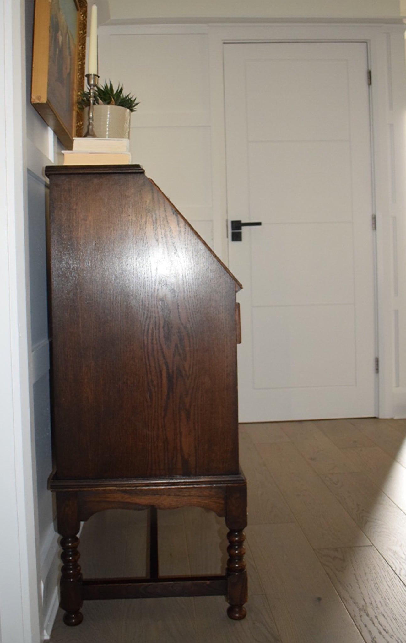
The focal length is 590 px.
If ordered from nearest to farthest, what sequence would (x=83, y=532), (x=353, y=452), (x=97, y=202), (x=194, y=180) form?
(x=97, y=202) → (x=83, y=532) → (x=353, y=452) → (x=194, y=180)

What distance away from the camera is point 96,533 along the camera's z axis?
1.89 m

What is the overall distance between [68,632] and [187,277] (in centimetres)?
85

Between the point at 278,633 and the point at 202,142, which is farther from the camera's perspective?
the point at 202,142

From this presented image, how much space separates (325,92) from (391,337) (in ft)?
4.59

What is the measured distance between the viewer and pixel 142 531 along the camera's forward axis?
1.90m

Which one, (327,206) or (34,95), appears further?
(327,206)

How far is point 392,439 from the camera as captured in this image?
9.49 ft

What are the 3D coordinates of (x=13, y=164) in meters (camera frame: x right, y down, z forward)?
(-0.35, -0.29, 1.07)

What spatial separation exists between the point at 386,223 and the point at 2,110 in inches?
102

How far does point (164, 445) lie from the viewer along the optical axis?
1.29 m

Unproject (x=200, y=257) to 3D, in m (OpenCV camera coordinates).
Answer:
(-0.01, -0.14, 1.27)

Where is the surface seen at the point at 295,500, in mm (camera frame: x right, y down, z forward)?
(333, 649, 2123)

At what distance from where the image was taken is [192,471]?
1307mm

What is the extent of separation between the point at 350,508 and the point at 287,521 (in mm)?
255

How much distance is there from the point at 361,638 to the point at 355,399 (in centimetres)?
210

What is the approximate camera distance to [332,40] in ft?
10.5

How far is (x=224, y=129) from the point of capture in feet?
10.5

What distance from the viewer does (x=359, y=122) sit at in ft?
10.7

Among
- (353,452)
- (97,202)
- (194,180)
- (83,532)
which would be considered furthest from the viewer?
(194,180)

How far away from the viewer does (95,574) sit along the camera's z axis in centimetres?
161

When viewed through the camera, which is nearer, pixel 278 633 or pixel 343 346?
pixel 278 633

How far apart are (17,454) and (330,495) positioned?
4.58ft
